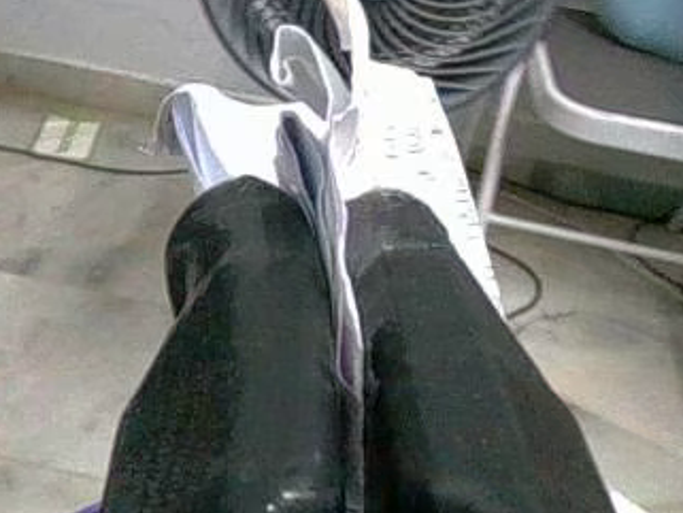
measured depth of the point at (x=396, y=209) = 86 mm
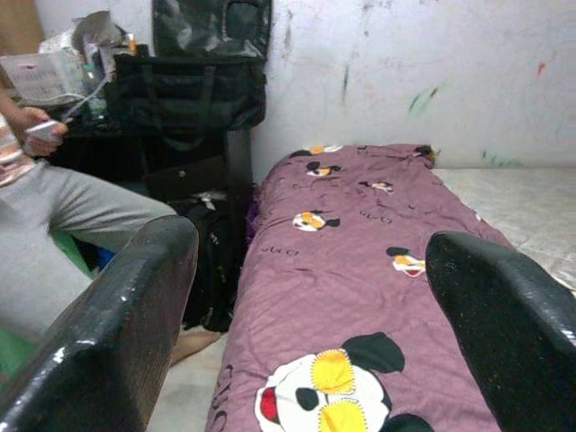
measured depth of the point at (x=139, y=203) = 934 mm
